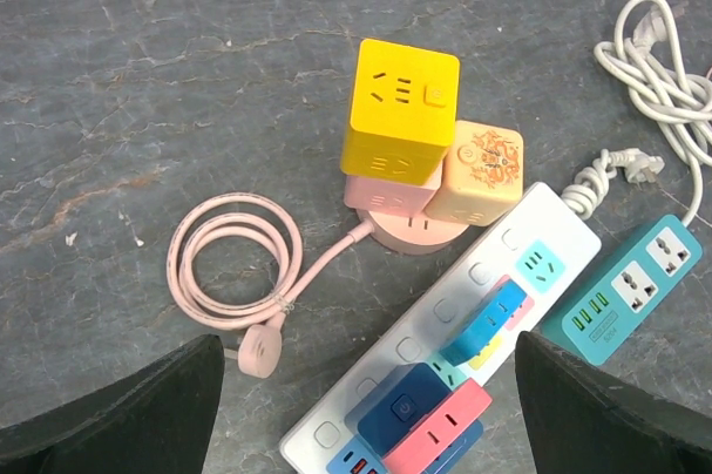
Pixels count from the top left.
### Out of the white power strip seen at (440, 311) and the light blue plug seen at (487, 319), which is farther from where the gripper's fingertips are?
The white power strip

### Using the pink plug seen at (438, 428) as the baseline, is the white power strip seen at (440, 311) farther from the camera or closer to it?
Farther

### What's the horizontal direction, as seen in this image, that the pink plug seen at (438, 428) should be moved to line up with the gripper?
Left

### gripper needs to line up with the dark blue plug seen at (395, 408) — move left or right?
Right

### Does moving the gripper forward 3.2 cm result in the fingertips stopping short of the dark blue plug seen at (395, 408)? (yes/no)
Yes

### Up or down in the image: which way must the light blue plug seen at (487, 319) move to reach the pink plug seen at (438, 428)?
Down

